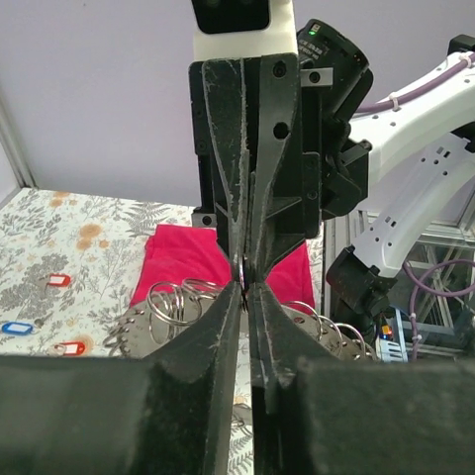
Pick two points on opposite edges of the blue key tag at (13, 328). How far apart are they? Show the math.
Actual size: about 4.9 cm
Opposite edges: (2, 328), (33, 328)
Size in pixels = 33 - 2 = 31 px
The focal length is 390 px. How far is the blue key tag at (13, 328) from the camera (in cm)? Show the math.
Distance = focal length * actual size / size in pixels = 390 * 4.9 / 31 = 61.6 cm
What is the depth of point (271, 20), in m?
0.20
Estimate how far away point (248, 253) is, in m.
0.16
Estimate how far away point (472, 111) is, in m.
0.39
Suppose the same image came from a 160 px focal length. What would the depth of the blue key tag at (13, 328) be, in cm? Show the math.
Distance = focal length * actual size / size in pixels = 160 * 4.9 / 31 = 25.3 cm
